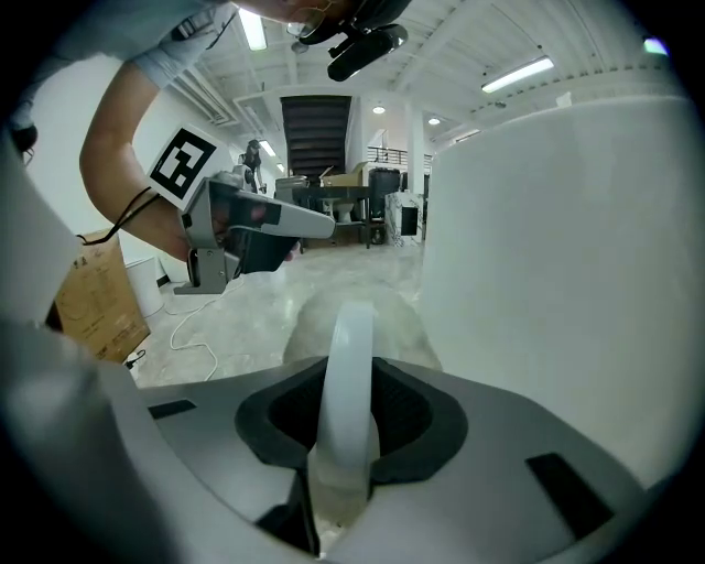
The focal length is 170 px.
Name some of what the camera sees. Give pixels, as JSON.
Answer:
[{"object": "bathtub", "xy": [563, 243]}, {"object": "handle", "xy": [351, 380]}]

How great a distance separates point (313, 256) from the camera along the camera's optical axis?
82.31 inches

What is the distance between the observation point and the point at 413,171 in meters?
2.500

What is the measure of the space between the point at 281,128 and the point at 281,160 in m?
2.285

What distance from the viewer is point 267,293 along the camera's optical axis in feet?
3.636

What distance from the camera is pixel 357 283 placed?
1232mm

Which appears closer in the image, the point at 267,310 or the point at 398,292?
the point at 267,310

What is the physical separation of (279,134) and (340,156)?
178.6 centimetres

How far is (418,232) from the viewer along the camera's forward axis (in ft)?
7.949

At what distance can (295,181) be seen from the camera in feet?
8.076

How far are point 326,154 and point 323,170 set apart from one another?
483 mm

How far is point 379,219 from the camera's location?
2.953 metres

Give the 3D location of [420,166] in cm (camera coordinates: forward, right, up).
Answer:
(247.4, 113.9, 189.4)

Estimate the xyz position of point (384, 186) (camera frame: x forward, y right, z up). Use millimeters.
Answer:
(2764, 552, 1613)

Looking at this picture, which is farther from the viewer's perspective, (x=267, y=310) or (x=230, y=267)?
(x=267, y=310)

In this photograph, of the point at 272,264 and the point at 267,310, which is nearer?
the point at 272,264

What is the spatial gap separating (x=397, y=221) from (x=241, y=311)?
7.149 ft

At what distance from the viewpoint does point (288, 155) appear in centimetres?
332.3
